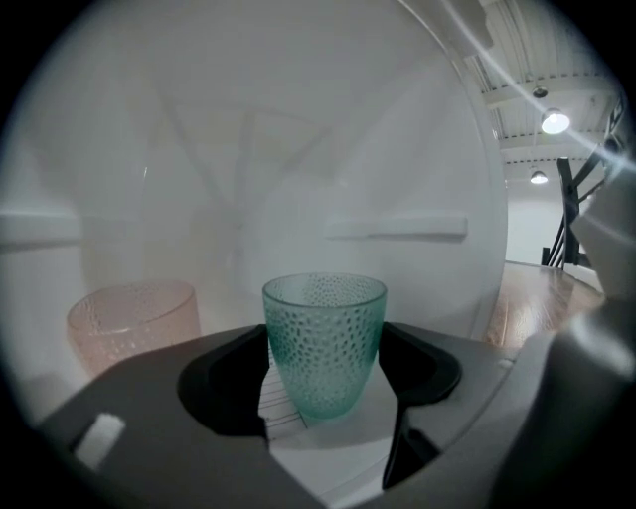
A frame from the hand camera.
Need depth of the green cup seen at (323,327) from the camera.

0.059 metres

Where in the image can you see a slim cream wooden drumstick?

Slim cream wooden drumstick not found

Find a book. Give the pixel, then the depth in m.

Not in this picture

